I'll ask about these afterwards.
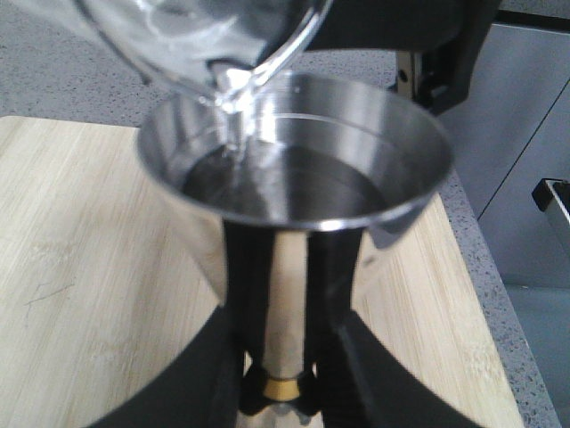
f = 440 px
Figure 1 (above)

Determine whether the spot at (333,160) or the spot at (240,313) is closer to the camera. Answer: spot at (240,313)
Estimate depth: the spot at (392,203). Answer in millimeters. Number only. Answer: 101
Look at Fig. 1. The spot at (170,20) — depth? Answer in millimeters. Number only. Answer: 71
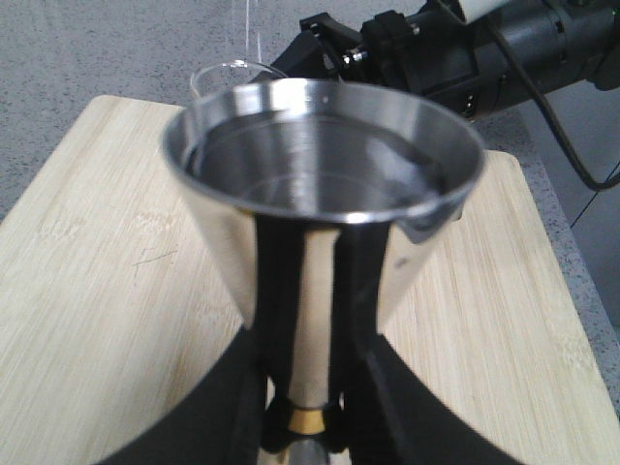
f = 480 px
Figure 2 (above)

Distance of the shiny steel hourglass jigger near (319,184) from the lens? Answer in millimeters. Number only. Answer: 104
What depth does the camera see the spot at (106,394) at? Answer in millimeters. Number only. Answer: 175
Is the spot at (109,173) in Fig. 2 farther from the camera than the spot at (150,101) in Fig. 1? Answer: no
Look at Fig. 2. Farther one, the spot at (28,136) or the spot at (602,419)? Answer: spot at (28,136)
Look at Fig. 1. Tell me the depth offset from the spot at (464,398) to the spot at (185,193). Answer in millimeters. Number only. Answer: -106
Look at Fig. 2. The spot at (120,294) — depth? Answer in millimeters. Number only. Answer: 205
